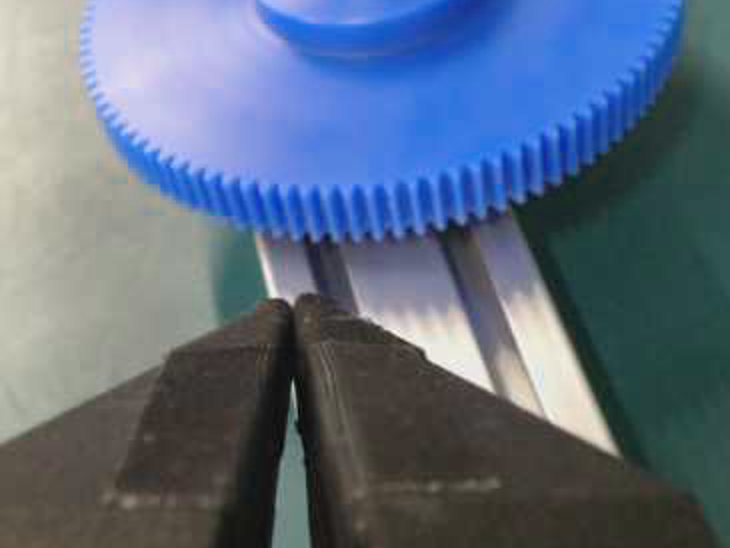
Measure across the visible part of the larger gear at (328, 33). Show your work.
Physical size: about 14.6 cm
Endpoints: (82, 56), (685, 1)
Apparent size = sqrt((685 - 82)^2 + (56 - 1)^2) = 606 px
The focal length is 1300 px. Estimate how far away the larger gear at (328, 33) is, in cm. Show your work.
Depth = focal length * physical size / apparent size = 1300 * 14.6 / 606 = 31.3 cm
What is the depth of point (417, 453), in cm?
9.4
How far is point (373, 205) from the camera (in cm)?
28.0
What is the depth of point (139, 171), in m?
0.311
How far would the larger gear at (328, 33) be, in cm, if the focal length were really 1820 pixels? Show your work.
Depth = focal length * physical size / apparent size = 1820 * 14.6 / 606 = 43.8 cm
